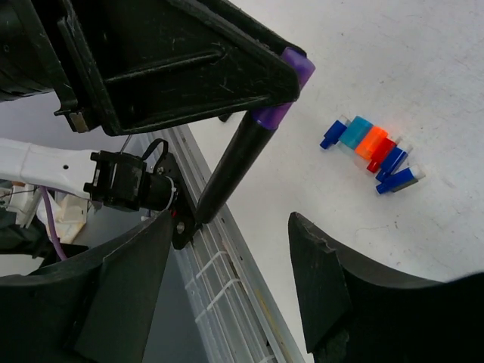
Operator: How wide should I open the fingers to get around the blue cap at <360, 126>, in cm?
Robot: 2.0 cm
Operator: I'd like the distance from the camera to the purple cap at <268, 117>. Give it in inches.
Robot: 5.3 in
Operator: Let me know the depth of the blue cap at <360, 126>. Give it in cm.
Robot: 29.6 cm
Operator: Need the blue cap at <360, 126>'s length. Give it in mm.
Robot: 30 mm
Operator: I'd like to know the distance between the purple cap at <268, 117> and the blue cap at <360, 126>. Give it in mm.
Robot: 195 mm
